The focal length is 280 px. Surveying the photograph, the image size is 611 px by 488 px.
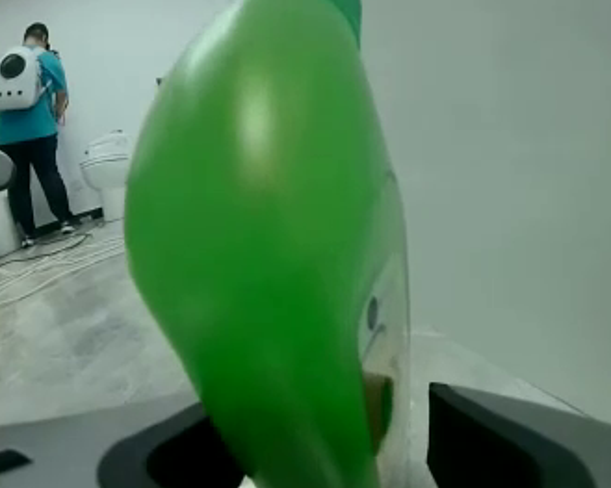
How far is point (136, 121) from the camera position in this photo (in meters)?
2.328

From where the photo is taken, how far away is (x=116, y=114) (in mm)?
2240

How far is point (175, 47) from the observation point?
228.4cm

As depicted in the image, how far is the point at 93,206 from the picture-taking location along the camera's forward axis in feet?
7.683

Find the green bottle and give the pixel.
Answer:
(268, 256)
